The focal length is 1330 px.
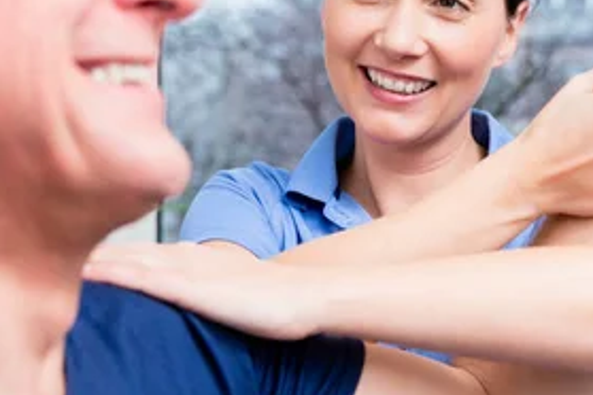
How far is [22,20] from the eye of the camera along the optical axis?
0.71 meters

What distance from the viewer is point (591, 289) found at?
102 cm

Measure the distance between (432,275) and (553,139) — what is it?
25 cm

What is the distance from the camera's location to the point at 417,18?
1.47 metres

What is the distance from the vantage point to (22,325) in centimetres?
78

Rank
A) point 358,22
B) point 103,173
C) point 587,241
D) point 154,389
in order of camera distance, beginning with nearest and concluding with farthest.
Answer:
point 103,173 → point 154,389 → point 587,241 → point 358,22

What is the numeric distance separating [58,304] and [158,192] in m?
0.11

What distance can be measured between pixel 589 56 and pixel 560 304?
1.86 metres

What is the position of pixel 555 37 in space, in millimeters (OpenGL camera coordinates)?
(545, 338, -2769)

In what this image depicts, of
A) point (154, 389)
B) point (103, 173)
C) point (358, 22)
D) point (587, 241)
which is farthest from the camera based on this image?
point (358, 22)

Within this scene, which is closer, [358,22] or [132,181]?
[132,181]

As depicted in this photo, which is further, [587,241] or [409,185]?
[409,185]

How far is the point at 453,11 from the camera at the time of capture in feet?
4.93

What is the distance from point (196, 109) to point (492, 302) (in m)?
1.98

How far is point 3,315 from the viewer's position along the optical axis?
77cm

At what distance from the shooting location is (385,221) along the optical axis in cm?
121

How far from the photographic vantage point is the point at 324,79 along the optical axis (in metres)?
2.87

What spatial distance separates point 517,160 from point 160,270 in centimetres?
38

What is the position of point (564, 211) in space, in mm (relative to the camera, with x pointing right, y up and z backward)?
(244, -13, -1203)

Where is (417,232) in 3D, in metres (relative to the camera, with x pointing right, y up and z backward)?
(0.11, -0.03, -1.18)

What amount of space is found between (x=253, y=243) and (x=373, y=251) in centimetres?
27

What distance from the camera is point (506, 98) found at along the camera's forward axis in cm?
279

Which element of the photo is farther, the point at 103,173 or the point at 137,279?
the point at 137,279
